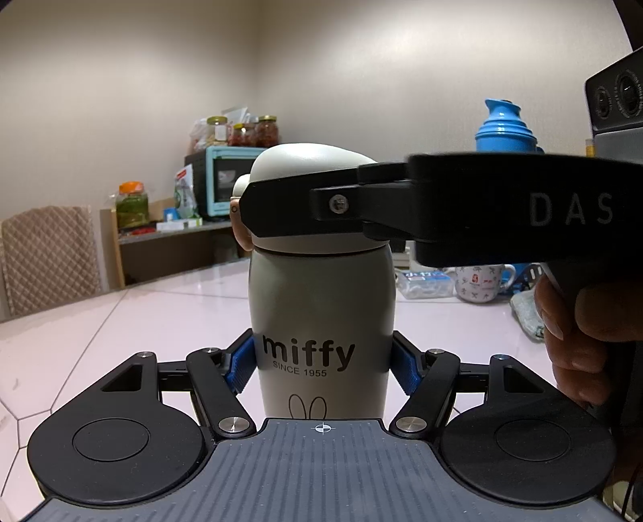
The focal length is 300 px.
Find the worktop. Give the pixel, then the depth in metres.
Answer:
[121, 321], 0.375 metres

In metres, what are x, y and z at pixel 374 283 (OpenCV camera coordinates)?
(0.019, 0.007, 0.107)

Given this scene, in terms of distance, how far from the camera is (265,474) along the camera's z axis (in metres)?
0.048

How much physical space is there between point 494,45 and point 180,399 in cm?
126.8

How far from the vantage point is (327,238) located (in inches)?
3.88

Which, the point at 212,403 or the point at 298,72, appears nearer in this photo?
the point at 212,403

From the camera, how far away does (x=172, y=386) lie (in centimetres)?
9.1

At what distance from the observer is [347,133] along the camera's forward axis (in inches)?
47.12

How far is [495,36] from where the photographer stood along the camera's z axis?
0.706m

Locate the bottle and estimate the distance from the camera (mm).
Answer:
(322, 313), 104 mm

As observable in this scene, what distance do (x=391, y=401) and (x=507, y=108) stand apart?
526 mm

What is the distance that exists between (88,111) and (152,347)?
123.0cm

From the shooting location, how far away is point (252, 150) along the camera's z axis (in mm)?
1232

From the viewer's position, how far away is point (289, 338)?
0.108 m

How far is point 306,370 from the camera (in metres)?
0.109

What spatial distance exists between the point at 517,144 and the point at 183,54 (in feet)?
4.971

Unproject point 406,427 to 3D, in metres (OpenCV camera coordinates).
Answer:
(0.020, 0.039, 0.063)

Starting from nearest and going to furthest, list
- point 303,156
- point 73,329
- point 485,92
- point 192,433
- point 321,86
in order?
point 192,433
point 303,156
point 73,329
point 485,92
point 321,86

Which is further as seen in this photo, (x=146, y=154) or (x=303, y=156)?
(x=146, y=154)
